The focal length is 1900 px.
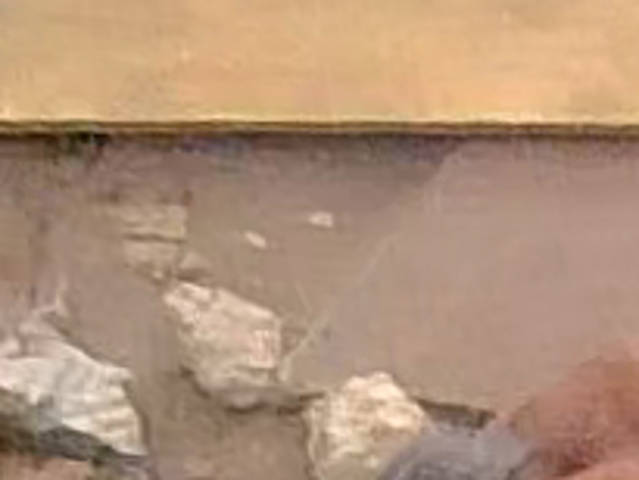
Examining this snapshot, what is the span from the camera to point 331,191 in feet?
1.758

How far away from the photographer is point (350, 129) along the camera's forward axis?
1.757 ft

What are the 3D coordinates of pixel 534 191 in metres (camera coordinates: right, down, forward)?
(0.061, -0.014, 0.536)

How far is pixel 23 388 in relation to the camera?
48.5 centimetres

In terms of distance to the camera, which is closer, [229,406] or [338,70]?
[229,406]

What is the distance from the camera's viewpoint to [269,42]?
0.548 metres

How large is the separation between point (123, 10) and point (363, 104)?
0.077m

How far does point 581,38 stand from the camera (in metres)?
0.547

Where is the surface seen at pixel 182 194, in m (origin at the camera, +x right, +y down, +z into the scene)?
(-0.038, -0.013, 0.535)

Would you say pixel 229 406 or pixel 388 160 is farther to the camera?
pixel 388 160

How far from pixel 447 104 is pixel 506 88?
1.8 centimetres

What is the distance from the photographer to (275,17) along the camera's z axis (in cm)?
55.3

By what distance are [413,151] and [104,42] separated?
9.4cm

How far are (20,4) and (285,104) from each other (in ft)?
0.275

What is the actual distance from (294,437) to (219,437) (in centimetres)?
1.9

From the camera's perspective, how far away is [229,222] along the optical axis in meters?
0.534

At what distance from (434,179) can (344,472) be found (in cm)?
10.6

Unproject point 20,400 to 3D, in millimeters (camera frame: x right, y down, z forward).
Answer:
(-76, 41, 484)

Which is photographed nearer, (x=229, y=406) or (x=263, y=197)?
(x=229, y=406)

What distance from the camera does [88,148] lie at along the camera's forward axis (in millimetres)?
542

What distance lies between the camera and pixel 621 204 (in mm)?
536
